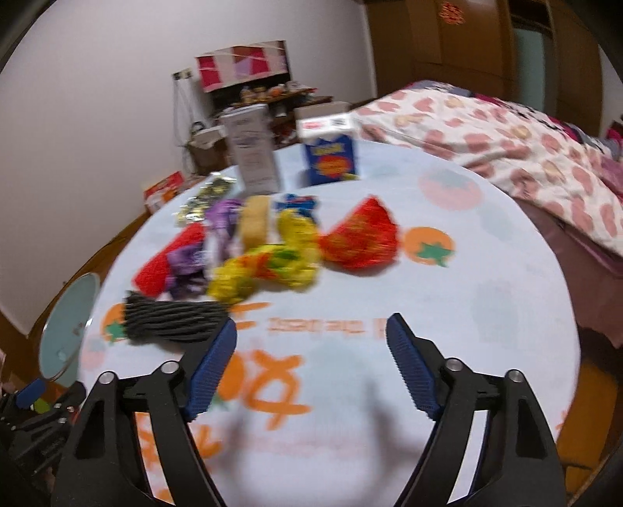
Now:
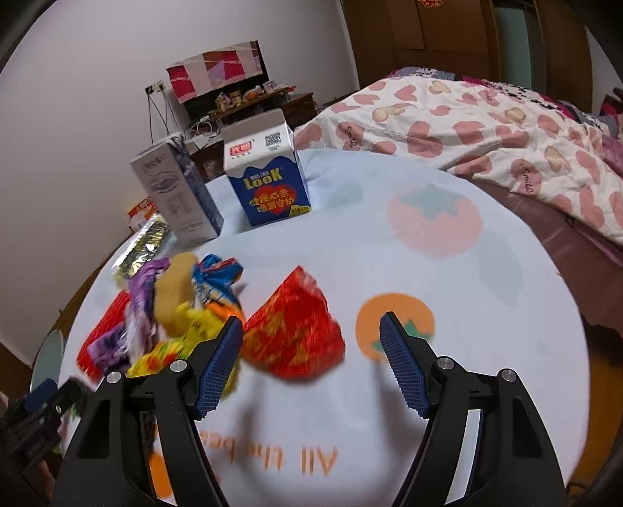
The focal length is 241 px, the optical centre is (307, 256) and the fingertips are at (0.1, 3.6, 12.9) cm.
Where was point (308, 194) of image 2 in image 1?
[357, 167]
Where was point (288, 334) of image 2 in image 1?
[368, 234]
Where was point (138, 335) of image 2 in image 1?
[219, 250]
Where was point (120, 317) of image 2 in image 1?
[195, 240]
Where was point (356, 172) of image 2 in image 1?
[392, 157]
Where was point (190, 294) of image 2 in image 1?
[269, 221]
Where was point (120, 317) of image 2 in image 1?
[194, 240]
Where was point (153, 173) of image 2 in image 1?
[237, 130]
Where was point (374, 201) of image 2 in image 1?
[407, 176]
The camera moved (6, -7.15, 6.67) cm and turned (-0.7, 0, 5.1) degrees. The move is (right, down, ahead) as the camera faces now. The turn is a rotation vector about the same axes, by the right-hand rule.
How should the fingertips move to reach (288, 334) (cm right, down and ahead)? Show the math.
Match in image 1: (368, 234)
Lens distortion: small
Without the rotation = (368, 234) rotated by (0.7, 0, -5.1) degrees = (366, 226)
Parallax in y = 226 - 334 = -108 px
Pixels from centre = 226 - 256 = -30 px
Depth = (focal length * move down - pixels from centre * move ahead) / parallax = (241 * (-7.15) - (-30) * 6.67) / (-108) = (-1723.15 - (-200.1)) / (-108) = -1523.05 / (-108) = 14.1 cm
Right of the camera ≈ -1.2 cm
Down from the camera ≈ 4.8 cm
From the fingertips = (right, down, depth) - fingertips = (-1.2, 4.8, 14.1) - (0.1, 3.6, 12.9) = (-1.3, 1.2, 1.2) cm
Is that point where the fingertips would close? maybe
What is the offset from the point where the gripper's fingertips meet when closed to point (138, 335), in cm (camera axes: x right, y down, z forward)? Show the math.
Match in image 1: (219, 250)
Lens distortion: too large to triangulate
Depth ≈ 17.2 cm
Right of the camera ≈ -15.6 cm
Down from the camera ≈ 7.2 cm
From the fingertips = (right, down, depth) - fingertips = (-15.6, 7.2, 17.2) - (0.1, 3.6, 12.9) = (-15.7, 3.6, 4.3) cm
Is that point where the fingertips would close? no
